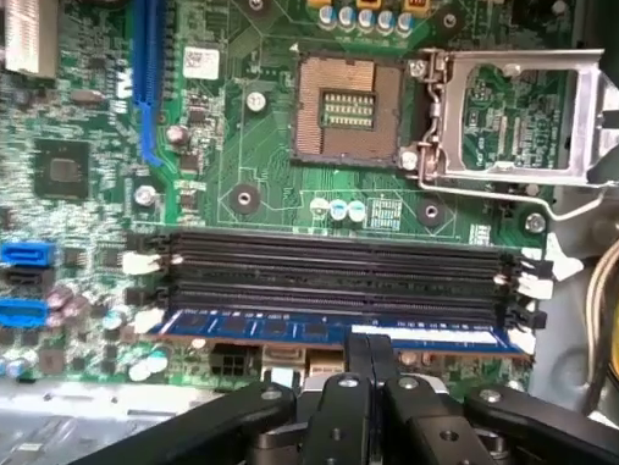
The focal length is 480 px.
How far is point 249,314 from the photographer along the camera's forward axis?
19.0 cm

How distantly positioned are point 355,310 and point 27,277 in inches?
4.99

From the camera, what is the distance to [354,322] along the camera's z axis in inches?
7.41

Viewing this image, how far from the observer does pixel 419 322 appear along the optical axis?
0.192 m

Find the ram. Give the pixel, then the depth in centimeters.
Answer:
[332,330], 18.2 centimeters

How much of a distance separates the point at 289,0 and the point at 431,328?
5.41 inches

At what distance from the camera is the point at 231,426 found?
0.099m

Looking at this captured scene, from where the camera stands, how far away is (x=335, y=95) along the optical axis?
18.5 centimetres

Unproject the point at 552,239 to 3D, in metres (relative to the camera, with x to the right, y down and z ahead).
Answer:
(0.104, 0.003, 0.201)

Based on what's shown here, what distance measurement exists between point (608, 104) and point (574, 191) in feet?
0.158

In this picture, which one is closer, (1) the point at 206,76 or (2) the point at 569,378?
(1) the point at 206,76

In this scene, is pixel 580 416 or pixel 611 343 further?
pixel 611 343

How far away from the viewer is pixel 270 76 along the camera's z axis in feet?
0.605

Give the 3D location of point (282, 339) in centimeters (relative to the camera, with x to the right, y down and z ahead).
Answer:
(-0.9, 3.9, 17.6)

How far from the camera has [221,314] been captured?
18.8cm

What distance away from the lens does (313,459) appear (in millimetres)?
82

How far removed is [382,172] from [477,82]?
0.051m

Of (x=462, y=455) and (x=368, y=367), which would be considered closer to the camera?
(x=462, y=455)
